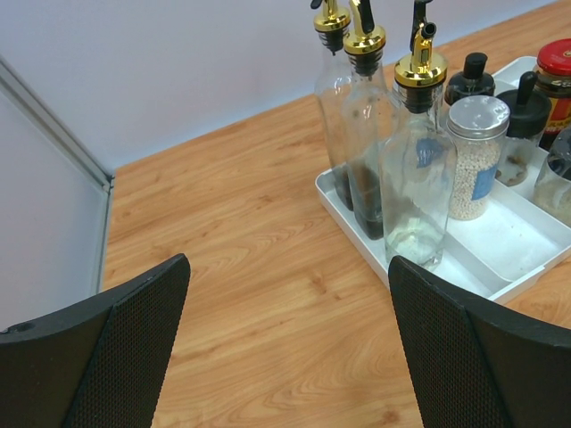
> Work out which of the spot at 492,127 and the spot at 364,233 is closer to the camera.
Pretty sure it's the spot at 492,127.
> What's the distance from my viewpoint to the spot at 464,247 in centimetres?
I'd say 39.4 centimetres.
> How far away from the viewer does the spot at 278,396 sit in centimetres?
The depth is 38.1 centimetres.
> Is the camera more than 90 centimetres away from the spot at 506,158?
no
